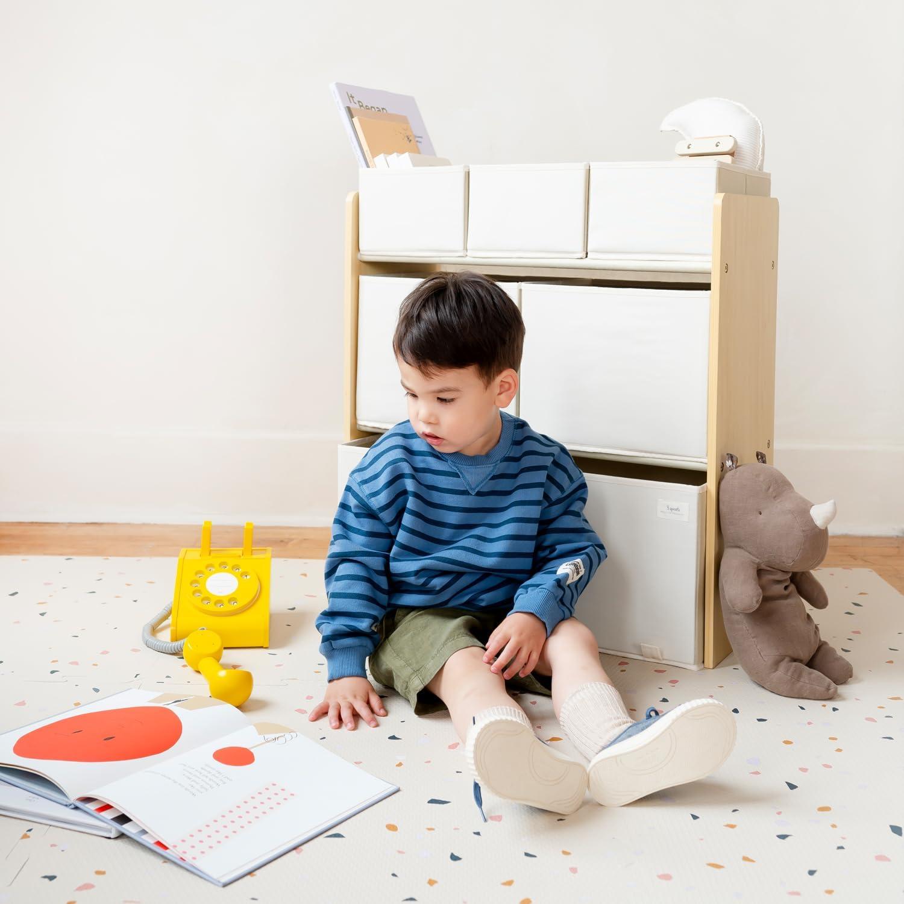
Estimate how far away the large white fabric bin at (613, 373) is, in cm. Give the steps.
Edges: (521, 373), (708, 373)
Real span parallel to the image plane ~ 25.8 cm
Span in the image = 708 - 521 = 187 px
Focal length ~ 1000 px
Depth = focal length * real span / span in the image = 1000 * 25.8 / 187 = 138.0 cm
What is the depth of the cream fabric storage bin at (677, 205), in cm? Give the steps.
Edges: (589, 189), (769, 196)
Real span parallel to the image plane ~ 23.8 cm
Span in the image = sqrt((769 - 589)**2 + (196 - 189)**2) = 180 px
Depth = focal length * real span / span in the image = 1000 * 23.8 / 180 = 132.2 cm
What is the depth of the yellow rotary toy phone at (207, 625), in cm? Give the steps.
Edges: (211, 522), (212, 697)
Real span parallel to the image plane ~ 25.6 cm
Span in the image = sqrt((212 - 211)**2 + (697 - 522)**2) = 175 px
Depth = focal length * real span / span in the image = 1000 * 25.6 / 175 = 146.3 cm
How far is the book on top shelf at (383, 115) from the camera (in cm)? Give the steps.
Edges: (339, 82), (370, 167)
Real span parallel to the image plane ~ 15.0 cm
Span in the image = sqrt((370 - 339)**2 + (167 - 82)**2) = 90 px
Depth = focal length * real span / span in the image = 1000 * 15.0 / 90 = 166.7 cm
